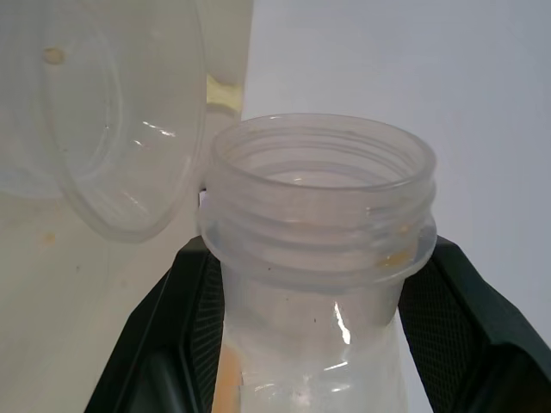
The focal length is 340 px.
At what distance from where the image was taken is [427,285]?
71 mm

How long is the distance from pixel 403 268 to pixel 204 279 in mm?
42

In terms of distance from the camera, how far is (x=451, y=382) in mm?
64

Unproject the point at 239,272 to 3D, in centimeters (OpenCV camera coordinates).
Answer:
(-0.6, 1.4, 7.2)

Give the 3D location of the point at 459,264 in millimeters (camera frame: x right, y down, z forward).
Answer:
(39, 12, 70)

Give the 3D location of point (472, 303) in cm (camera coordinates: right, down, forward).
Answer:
(3.7, 1.8, 6.2)

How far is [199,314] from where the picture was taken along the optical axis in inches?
2.48

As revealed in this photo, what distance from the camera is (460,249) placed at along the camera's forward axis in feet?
0.24

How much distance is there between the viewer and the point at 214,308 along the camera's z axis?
0.07m

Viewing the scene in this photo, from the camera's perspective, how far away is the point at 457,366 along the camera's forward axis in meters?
0.06

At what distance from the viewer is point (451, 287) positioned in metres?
0.07

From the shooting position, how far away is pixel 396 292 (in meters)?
0.08

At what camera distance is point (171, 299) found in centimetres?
6.4
